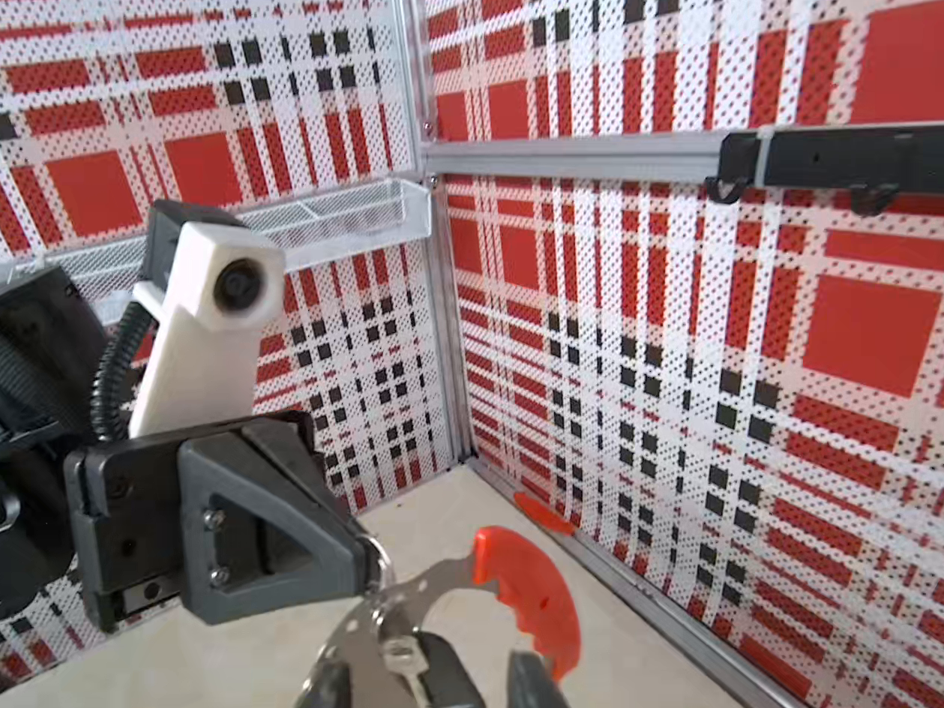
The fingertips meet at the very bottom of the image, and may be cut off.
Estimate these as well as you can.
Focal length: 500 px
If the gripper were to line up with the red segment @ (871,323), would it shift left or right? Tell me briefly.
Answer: From what I can see, right.
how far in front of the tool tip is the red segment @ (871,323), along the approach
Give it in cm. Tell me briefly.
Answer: 26.7 cm in the pointing direction.
